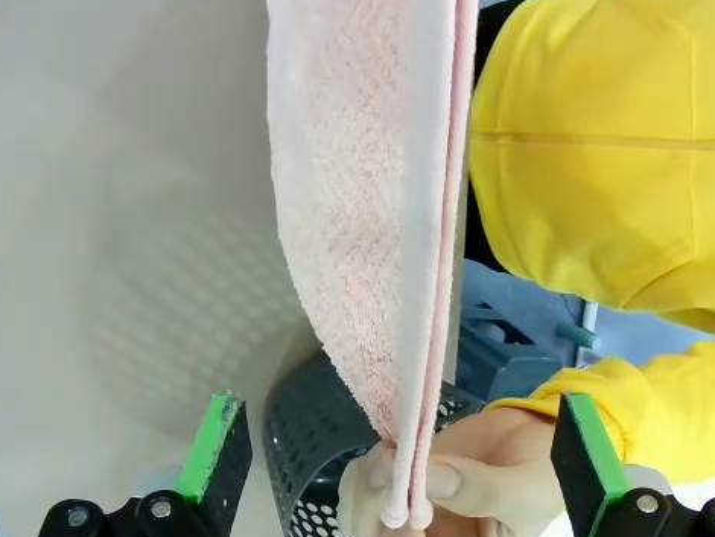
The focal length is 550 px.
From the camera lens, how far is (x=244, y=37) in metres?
0.503

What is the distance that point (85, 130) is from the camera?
0.467 meters

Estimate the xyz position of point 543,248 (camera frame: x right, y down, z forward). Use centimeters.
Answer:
(21.9, -2.3, 62.4)

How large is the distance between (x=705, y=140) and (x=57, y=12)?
592 millimetres

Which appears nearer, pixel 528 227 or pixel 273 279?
pixel 273 279

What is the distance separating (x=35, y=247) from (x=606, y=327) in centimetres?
207.6

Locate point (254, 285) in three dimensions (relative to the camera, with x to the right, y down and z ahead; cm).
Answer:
(-10.7, 1.7, 56.5)

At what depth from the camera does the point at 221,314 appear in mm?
559

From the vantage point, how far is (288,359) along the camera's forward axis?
599 mm

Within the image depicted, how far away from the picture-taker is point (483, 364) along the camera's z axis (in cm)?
138.9

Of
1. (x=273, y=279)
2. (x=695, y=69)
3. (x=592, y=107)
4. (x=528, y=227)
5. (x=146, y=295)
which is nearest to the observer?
(x=695, y=69)

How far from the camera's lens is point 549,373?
1449 mm

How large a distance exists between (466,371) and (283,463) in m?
1.031

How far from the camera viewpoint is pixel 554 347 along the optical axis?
1.990m

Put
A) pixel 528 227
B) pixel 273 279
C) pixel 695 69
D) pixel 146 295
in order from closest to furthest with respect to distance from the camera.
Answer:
1. pixel 695 69
2. pixel 146 295
3. pixel 273 279
4. pixel 528 227

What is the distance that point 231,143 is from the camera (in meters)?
0.524

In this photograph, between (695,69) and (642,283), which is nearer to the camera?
(695,69)

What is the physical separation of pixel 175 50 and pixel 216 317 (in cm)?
27.1

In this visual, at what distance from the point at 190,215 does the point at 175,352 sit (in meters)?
0.143

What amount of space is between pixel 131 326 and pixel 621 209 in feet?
1.622

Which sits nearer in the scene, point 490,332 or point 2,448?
point 2,448

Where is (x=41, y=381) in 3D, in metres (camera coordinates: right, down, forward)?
(-0.327, 0.116, 0.498)

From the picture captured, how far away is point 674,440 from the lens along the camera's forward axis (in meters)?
0.344
